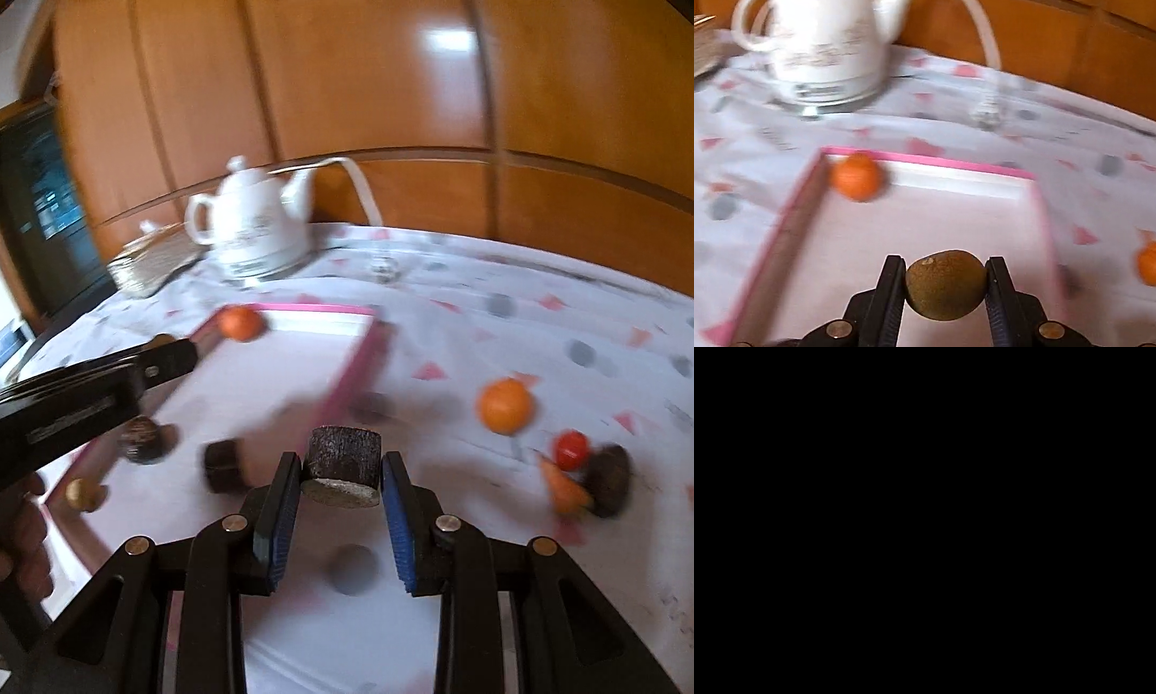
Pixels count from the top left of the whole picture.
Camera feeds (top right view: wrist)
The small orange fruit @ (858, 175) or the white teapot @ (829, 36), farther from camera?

The white teapot.

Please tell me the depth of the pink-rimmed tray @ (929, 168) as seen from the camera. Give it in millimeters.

286mm.

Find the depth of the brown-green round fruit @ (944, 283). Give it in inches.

4.2in.

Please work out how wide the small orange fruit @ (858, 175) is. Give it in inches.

1.7in.

